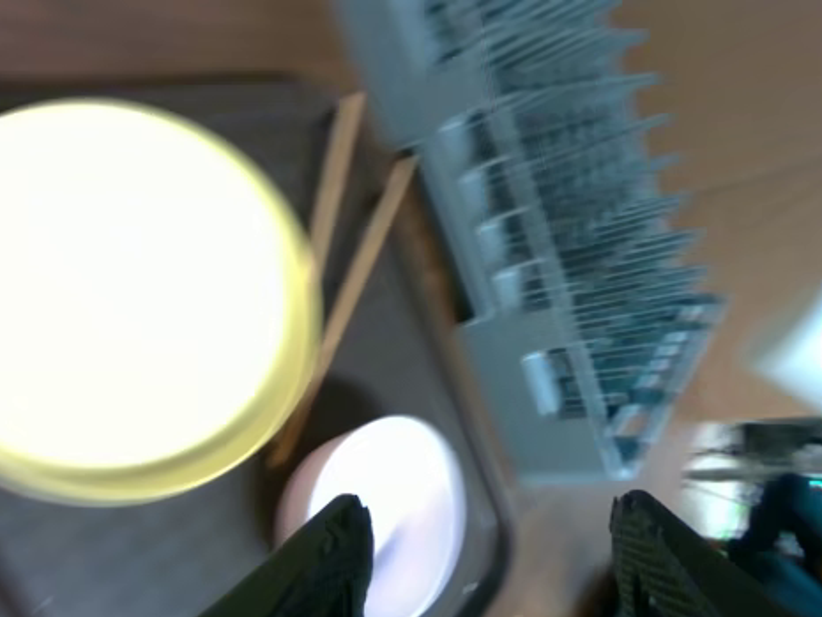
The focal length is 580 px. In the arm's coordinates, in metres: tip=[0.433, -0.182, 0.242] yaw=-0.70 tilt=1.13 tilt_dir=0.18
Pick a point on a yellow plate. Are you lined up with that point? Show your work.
Yellow plate: pixel (117, 292)
Going straight down, the gripper lands at: (3, 505)
Error right in the image: about 0.023 m
Error up in the image: about 0.099 m
Image right, in the arm's axes = (cos(yaw), sin(yaw)) = (cos(-0.70), sin(-0.70)) = (0.765, -0.644)
Image up, in the arm's axes = (-sin(yaw), cos(yaw)) = (0.644, 0.765)
Move = error right * image right + error up * image up = 0.023 * (0.765, -0.644) + 0.099 * (0.644, 0.765) = (0.081, 0.061) m
Target = tip + move = (0.433, -0.182) + (0.081, 0.061) = (0.514, -0.121) m
Distance to move = sqrt(0.081^2 + 0.061^2) = 0.101 m
Lined up (within 0.02 m)? 0.101 >= 0.02, so no
